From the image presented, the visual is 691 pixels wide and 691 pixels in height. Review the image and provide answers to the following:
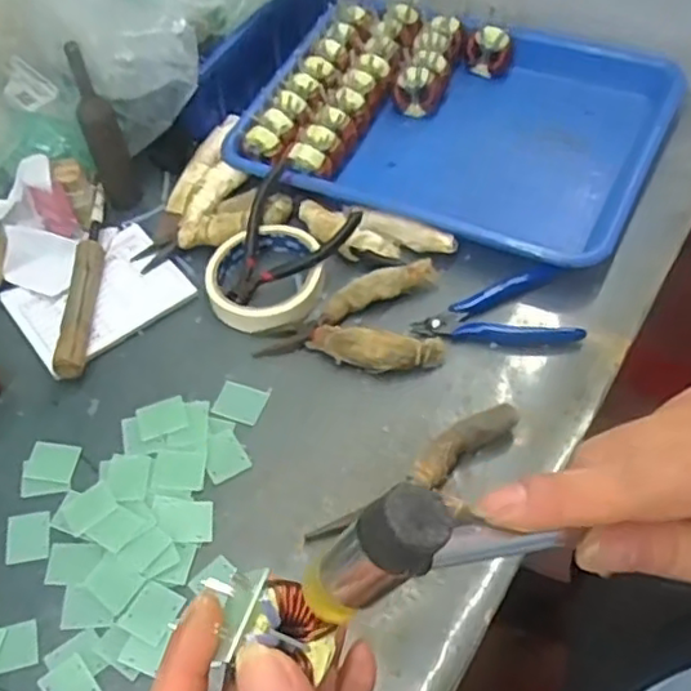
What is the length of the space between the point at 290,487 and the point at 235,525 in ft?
0.151

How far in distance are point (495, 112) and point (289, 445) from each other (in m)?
0.384

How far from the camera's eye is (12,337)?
580 mm

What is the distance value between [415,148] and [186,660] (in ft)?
1.789

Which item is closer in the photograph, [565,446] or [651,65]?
[565,446]

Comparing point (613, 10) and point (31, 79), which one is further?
point (613, 10)

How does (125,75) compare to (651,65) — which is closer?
(125,75)

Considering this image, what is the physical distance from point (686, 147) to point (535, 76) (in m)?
0.152

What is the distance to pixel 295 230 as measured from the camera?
614mm

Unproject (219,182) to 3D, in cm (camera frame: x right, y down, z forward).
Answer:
(-10.9, -13.3, 65.2)

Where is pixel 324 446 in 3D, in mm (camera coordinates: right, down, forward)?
(-16, 73, 517)

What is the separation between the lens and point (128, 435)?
52.1cm

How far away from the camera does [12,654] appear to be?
0.427m

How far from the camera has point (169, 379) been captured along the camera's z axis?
1.803 feet

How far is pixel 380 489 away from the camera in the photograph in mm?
494

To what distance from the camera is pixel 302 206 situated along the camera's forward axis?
25.10 inches

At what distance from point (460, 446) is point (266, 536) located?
141 millimetres

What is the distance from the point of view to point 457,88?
0.737 m

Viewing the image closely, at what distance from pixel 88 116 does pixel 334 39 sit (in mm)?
251

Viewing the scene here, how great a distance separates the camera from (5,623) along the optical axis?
17.34 inches

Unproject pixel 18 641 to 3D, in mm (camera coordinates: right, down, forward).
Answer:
(-208, 187, 432)

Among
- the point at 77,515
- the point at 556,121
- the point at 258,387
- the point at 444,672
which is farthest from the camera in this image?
the point at 556,121

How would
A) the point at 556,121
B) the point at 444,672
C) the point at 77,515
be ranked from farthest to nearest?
the point at 556,121 > the point at 77,515 > the point at 444,672
